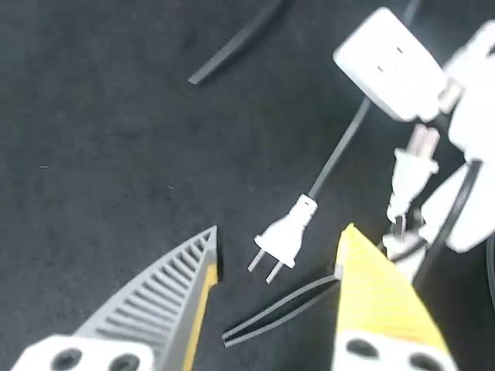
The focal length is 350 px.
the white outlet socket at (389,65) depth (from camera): 6.6 inches.
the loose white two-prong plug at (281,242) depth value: 7.6 inches.
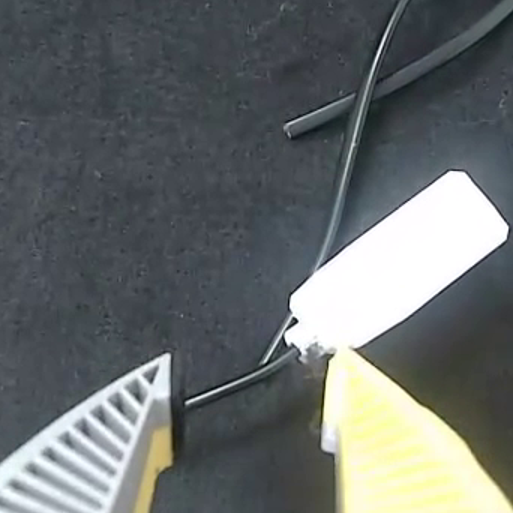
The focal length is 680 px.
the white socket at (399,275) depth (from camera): 6.2 inches.
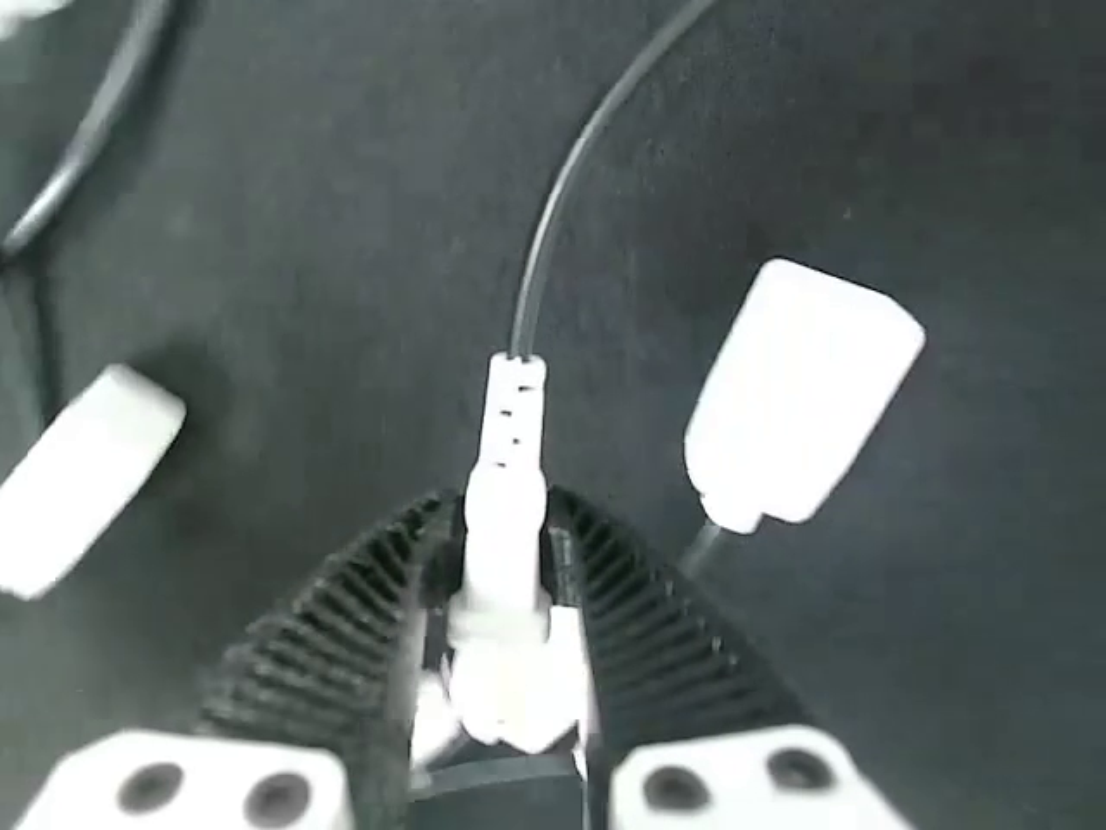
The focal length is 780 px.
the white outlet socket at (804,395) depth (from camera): 6.2 inches.
